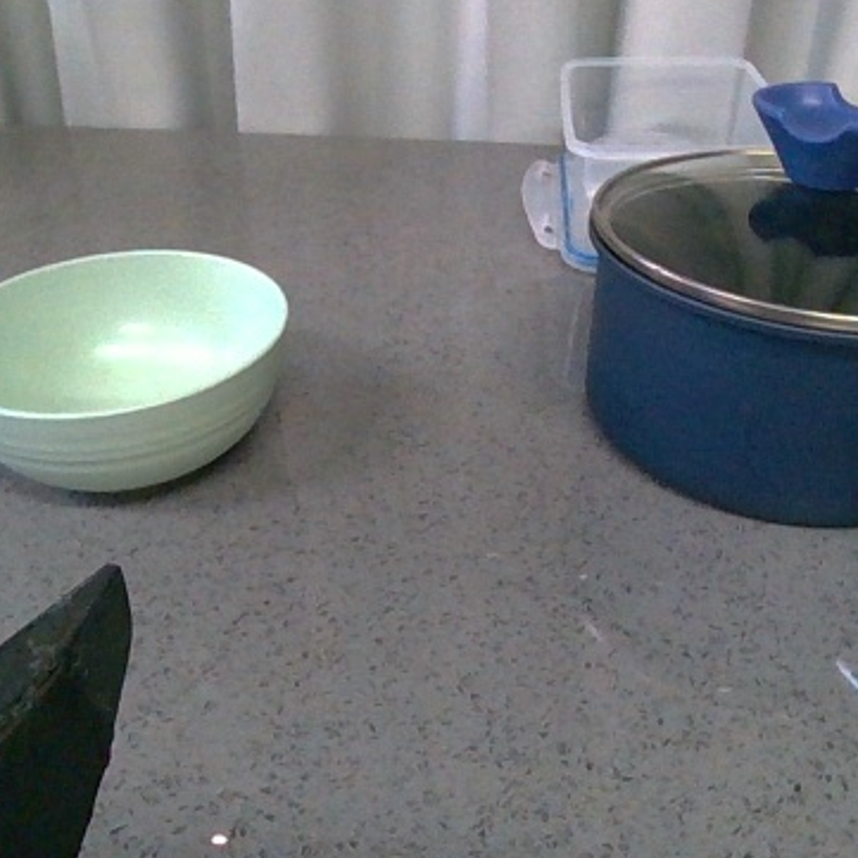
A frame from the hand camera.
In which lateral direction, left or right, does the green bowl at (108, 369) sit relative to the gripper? Left
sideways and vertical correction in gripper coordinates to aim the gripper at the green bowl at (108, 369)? 15.0 cm left and 13.8 cm down
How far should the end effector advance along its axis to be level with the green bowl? ~29.2 cm
